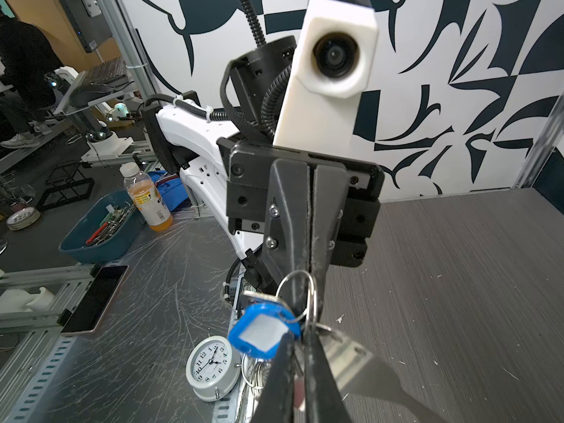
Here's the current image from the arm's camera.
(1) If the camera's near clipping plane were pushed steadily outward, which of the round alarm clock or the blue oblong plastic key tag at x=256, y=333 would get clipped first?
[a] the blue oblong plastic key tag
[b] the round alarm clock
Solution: [a]
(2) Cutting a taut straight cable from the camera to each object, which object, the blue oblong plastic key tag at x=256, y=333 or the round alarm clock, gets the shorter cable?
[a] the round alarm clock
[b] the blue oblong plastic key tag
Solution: [b]
